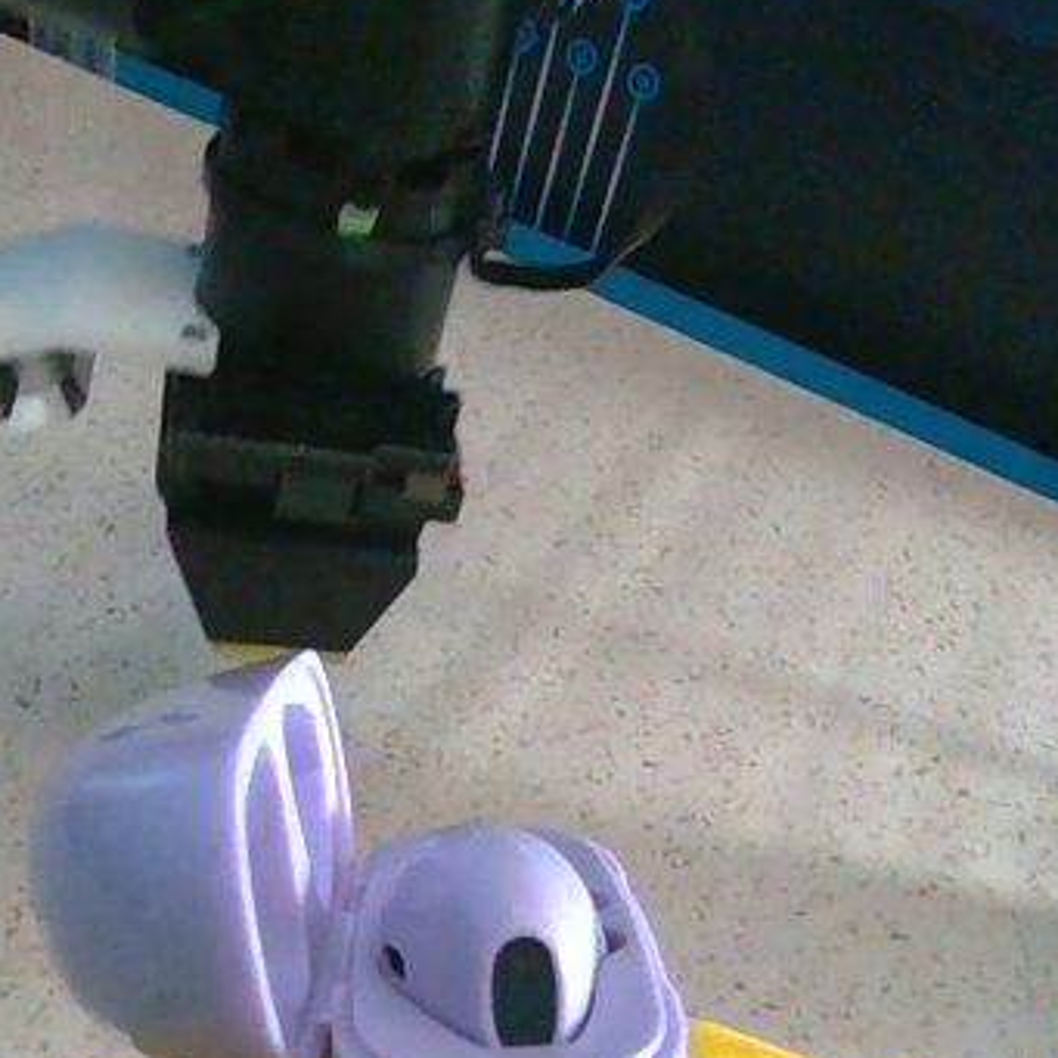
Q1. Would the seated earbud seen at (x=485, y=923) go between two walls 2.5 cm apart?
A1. yes

